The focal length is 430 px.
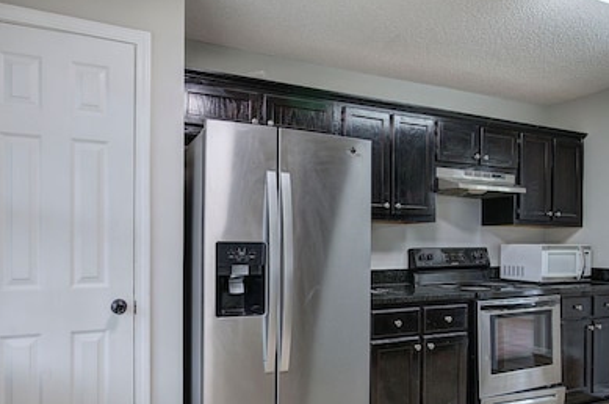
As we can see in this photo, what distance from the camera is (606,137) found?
403cm

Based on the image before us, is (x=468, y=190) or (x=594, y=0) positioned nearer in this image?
(x=594, y=0)

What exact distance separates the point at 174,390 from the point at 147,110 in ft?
4.38

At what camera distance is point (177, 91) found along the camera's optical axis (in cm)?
213

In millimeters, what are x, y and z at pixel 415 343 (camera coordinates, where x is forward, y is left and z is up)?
(2702, -696, -909)

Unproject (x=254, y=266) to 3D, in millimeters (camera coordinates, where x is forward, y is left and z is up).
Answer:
(2016, 244, -317)

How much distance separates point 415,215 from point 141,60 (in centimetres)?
213

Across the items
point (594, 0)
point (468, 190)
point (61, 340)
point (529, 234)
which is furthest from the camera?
point (529, 234)

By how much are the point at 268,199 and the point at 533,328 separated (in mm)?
2346

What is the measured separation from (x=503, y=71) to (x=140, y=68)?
2.81 meters

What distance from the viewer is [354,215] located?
231 centimetres

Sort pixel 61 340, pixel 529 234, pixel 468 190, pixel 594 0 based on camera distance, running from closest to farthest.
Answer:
1. pixel 61 340
2. pixel 594 0
3. pixel 468 190
4. pixel 529 234

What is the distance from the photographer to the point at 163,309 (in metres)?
1.97

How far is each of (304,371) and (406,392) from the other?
92cm

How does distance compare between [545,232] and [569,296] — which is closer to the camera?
[569,296]

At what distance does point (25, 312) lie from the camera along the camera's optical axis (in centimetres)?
170

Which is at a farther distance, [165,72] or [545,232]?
[545,232]

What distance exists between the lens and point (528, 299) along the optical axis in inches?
124

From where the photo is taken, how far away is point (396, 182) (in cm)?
320

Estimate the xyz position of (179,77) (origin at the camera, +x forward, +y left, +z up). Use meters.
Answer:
(2.14, 0.62, 0.59)

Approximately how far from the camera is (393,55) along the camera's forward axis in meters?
3.28

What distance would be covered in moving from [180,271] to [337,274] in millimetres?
793

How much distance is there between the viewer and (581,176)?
4163 mm
